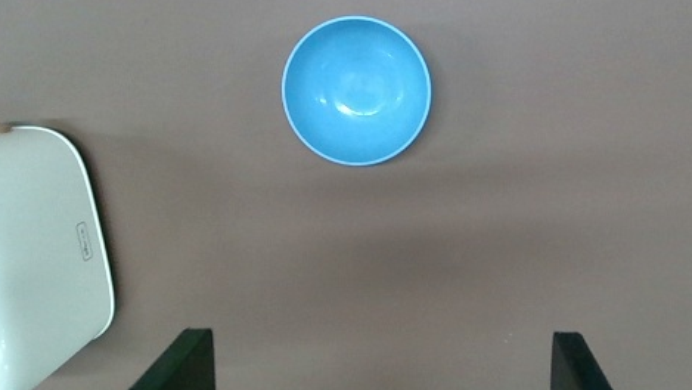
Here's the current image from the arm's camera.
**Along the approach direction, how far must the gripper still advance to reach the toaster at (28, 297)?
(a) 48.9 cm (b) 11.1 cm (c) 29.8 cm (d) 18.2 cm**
c

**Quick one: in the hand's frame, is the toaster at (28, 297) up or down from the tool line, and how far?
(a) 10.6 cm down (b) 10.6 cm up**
a

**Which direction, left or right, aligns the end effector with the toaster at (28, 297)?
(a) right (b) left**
b

